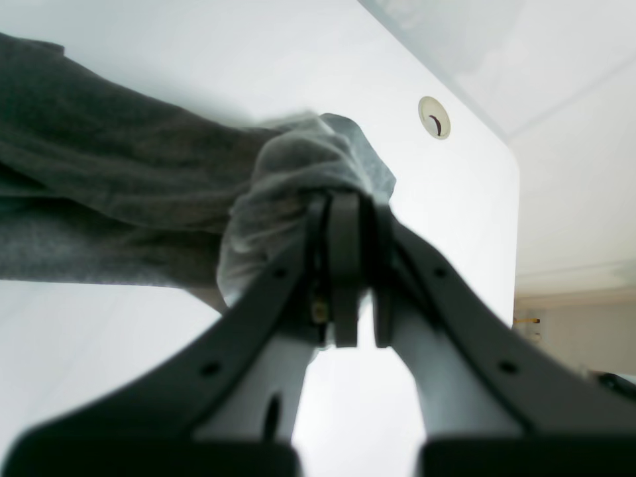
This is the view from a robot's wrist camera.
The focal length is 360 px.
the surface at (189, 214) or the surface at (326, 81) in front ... the surface at (189, 214)
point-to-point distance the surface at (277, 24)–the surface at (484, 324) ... 0.403 m
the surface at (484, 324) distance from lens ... 0.065 m
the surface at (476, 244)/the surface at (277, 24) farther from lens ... the surface at (476, 244)
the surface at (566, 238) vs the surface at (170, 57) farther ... the surface at (566, 238)
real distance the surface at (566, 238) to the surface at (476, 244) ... 0.638 m
